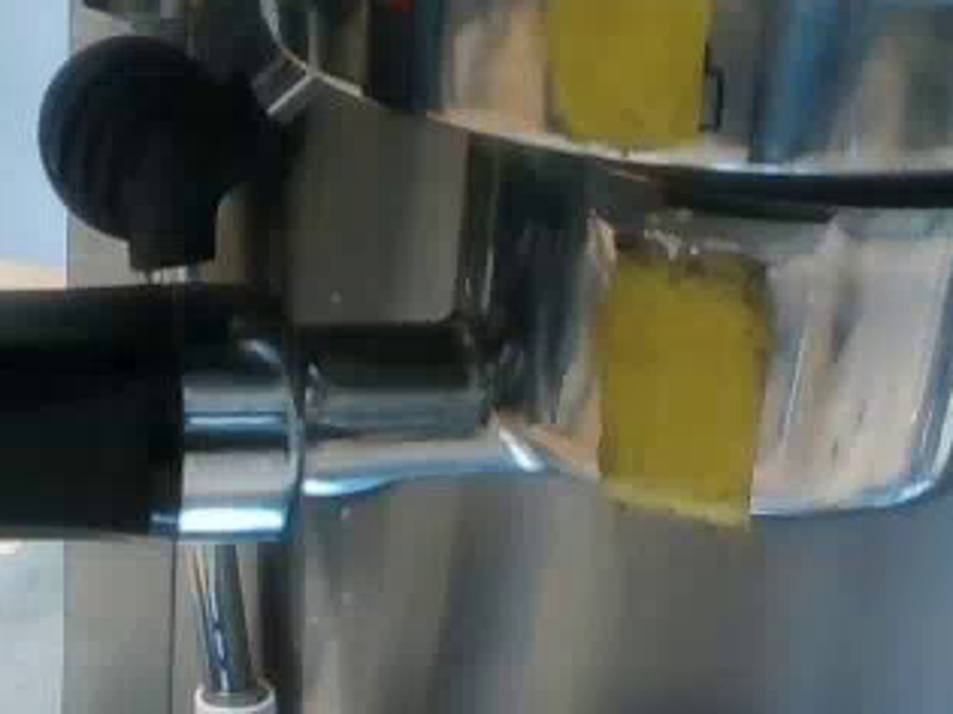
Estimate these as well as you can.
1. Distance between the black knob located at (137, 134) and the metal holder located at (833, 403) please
11.2 centimetres.
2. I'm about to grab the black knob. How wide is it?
2.9 centimetres.
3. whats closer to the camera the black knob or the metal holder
The metal holder.
